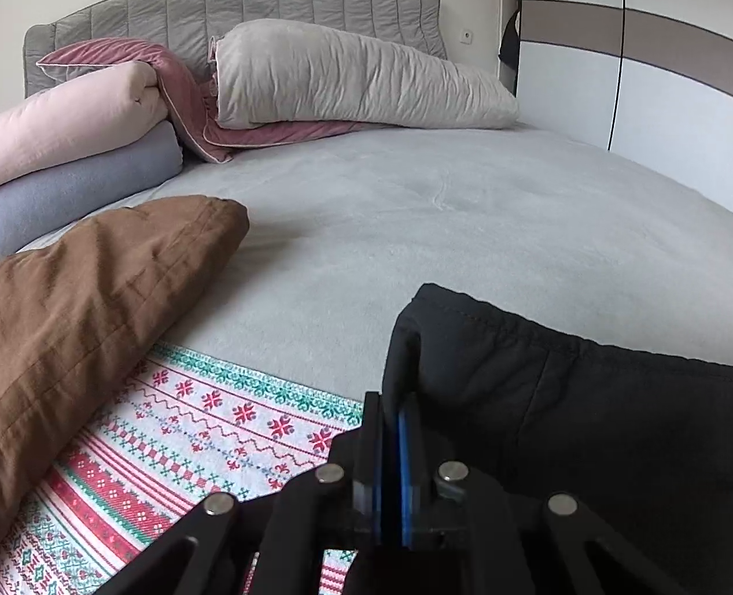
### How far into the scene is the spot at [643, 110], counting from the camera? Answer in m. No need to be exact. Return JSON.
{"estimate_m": 1.32}

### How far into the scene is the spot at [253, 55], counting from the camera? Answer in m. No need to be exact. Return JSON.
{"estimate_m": 0.71}

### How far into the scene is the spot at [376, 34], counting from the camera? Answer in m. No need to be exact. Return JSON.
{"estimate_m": 1.33}

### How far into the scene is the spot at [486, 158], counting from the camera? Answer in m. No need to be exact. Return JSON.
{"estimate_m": 0.77}

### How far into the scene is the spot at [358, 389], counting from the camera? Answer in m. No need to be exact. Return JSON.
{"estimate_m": 0.25}

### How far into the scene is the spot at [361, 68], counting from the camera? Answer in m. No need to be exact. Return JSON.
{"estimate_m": 0.84}

